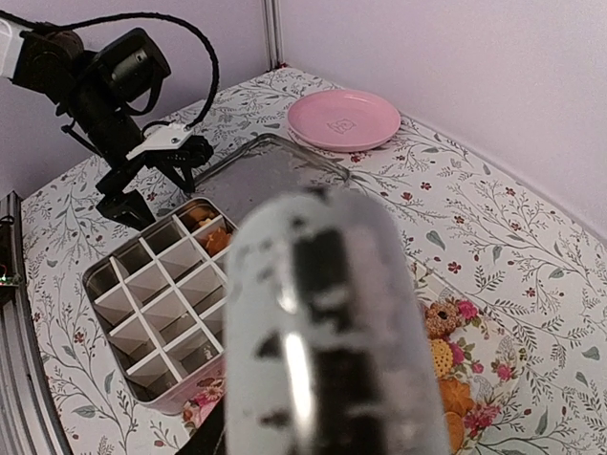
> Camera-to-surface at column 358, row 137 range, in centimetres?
Approximately 52.4 cm.
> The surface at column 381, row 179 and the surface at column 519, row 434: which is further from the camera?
The surface at column 381, row 179 is more distant.
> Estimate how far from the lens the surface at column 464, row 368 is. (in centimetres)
Somewhere near 27.7 cm.
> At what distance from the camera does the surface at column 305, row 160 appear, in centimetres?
49.6 cm or so.
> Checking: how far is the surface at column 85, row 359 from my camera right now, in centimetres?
Roughly 29.6 cm from the viewpoint.
